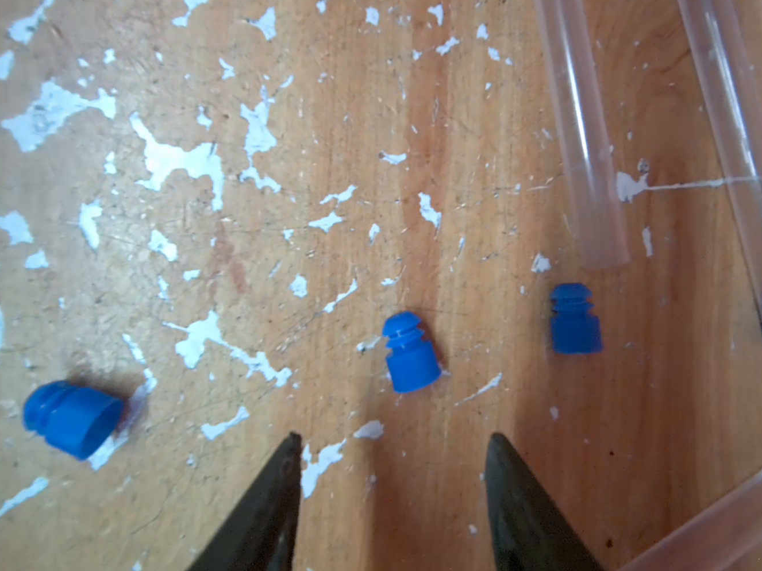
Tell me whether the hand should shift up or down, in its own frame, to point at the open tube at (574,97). Up.
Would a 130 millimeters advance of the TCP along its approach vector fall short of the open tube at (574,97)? No.
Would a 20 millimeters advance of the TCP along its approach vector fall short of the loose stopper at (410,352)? Yes.
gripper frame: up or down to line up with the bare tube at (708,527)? Down.
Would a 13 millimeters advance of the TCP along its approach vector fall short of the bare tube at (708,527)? Yes.
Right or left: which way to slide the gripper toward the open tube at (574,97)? Right.
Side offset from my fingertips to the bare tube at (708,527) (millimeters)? Right 119 millimeters.
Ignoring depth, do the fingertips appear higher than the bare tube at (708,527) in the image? Yes.
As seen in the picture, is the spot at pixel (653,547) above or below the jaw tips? Below.
